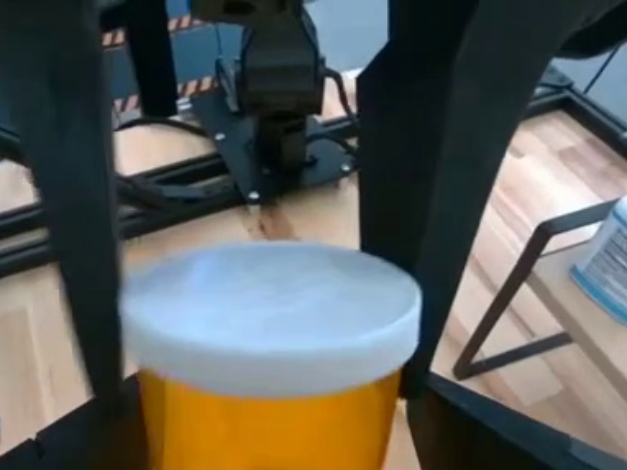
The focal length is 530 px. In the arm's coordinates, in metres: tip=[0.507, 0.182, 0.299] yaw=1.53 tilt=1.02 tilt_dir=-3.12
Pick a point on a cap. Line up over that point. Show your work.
Cap: at (273, 321)
Where the gripper would land: (289, 389)
Gap right in the image ≈ -0.003 m
Gap up in the image ≈ -0.010 m (measured parallel to the ground, though from here the point appears above the landing spot)
Image right, in the arm's axes = (cos(yaw), sin(yaw)) = (cos(1.53), sin(1.53)) = (0.041, 0.999)
Image up, in the arm's axes = (-sin(yaw), cos(yaw)) = (-0.999, 0.041)
Move = gap right · image right + gap up · image up = -0.003 · (0.041, 0.999) + (-0.010) · (-0.999, 0.041) = (0.010, -0.003) m
Goal = tip + move = (0.507, 0.182) + (0.010, -0.003) = (0.517, 0.179) m
Distance to move = √(0.010² + (-0.003)²) = 0.010 m
Lined up before moving (within 0.02 m)? 0.010 < 0.02, so yes
